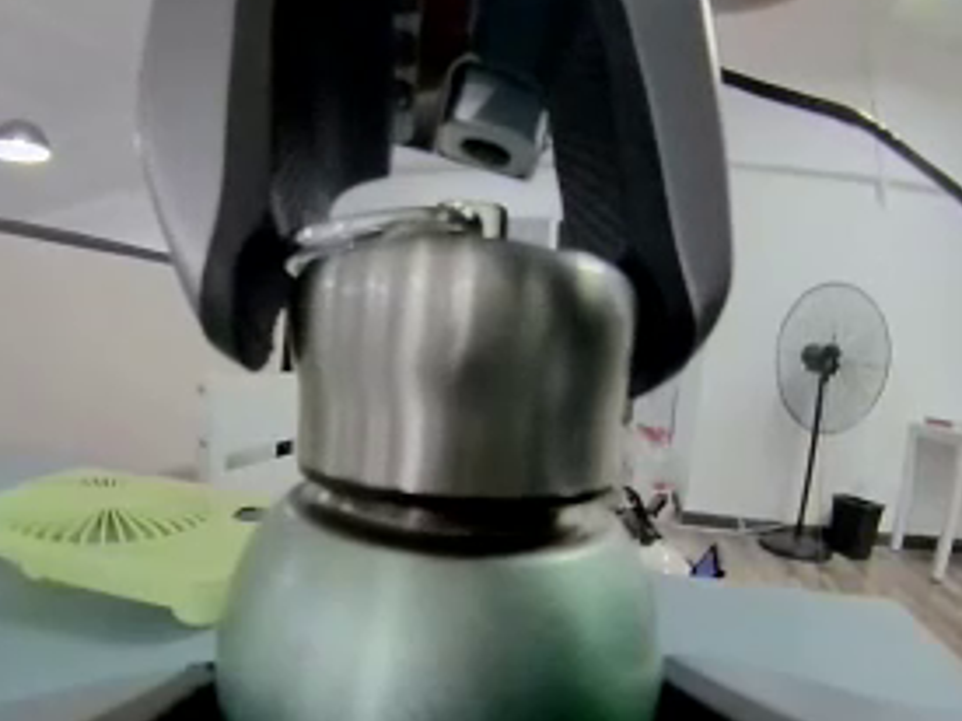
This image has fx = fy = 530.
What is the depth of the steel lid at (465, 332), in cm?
6.1
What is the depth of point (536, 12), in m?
0.10
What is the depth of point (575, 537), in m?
0.07
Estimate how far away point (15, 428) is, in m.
0.54
